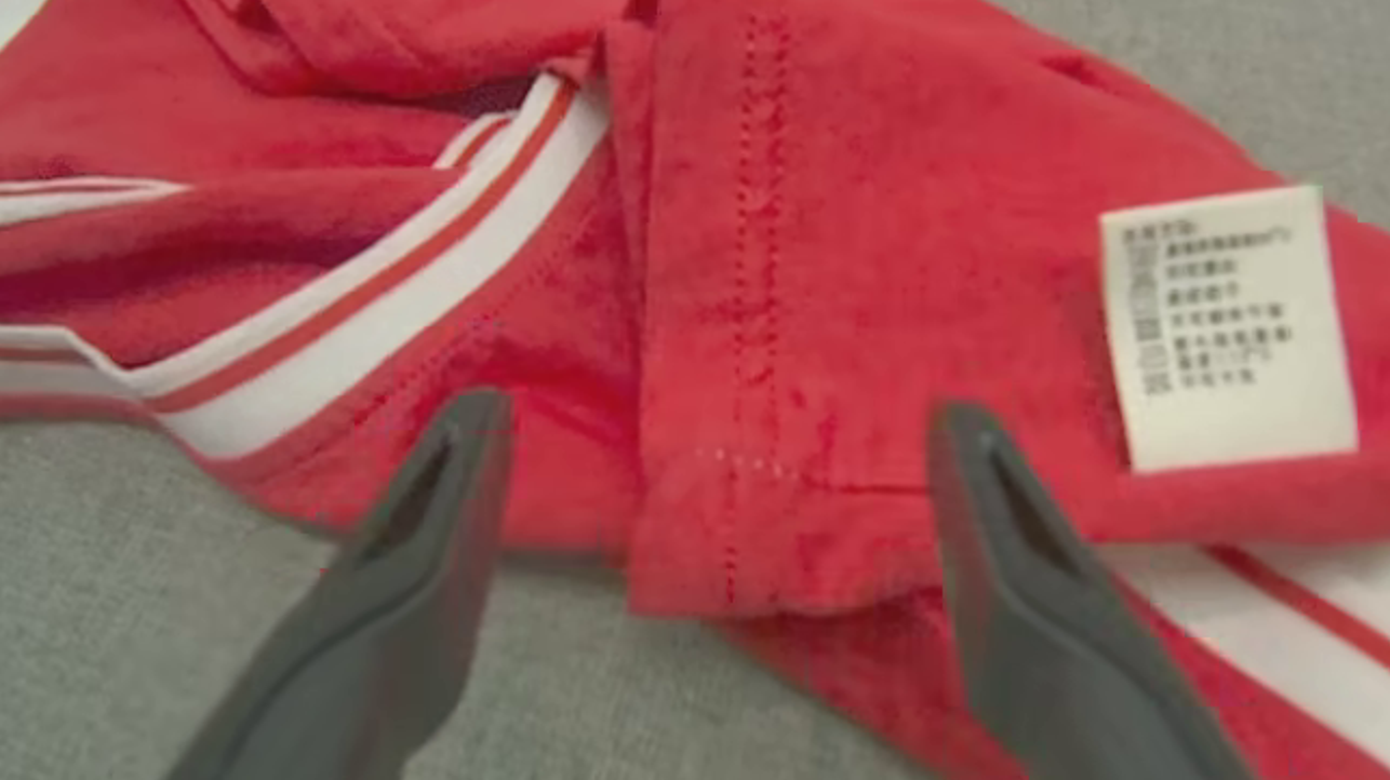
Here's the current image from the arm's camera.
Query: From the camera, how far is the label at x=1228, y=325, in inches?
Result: About 4.9 in.
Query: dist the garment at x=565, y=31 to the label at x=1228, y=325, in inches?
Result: About 5.0 in.
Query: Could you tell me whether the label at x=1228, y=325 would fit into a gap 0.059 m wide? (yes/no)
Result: Yes.
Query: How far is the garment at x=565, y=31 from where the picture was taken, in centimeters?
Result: About 19.5 cm.
